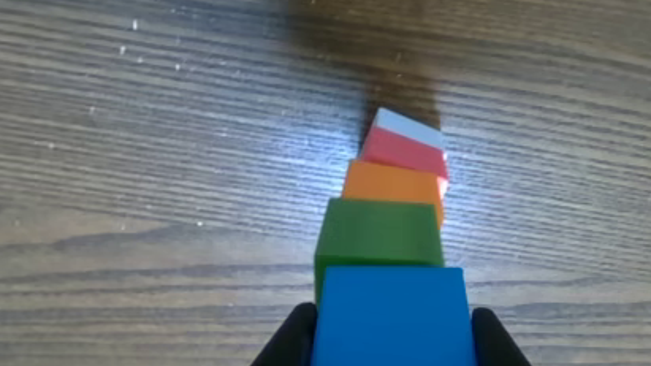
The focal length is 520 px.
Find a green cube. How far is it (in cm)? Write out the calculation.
Location: (380, 233)
Opposite edges: (315, 252), (439, 234)
Size in the image = sqrt((439 - 315)^2 + (252 - 234)^2) = 125 px
True size: about 2.7 cm
Depth = focal length * true size / size in the image = 520 * 2.7 / 125 = 11.2 cm
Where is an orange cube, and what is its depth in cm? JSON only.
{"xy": [377, 181], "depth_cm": 14.3}
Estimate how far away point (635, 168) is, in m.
0.205
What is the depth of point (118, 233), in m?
0.219
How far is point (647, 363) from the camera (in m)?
0.242
